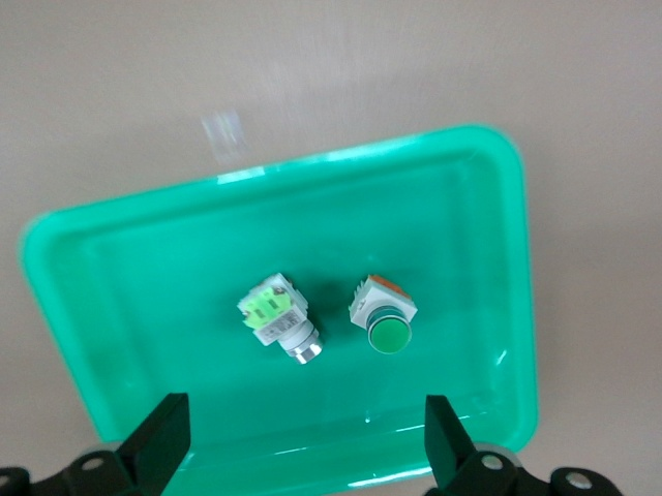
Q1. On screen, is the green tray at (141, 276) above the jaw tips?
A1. Yes

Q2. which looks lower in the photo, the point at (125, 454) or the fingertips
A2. The point at (125, 454)

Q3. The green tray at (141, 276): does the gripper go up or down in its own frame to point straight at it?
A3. Up

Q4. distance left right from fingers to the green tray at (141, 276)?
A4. 135 millimeters left

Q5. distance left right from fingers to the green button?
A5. 48 millimeters right

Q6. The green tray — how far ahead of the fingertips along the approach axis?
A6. Roughly 138 millimeters

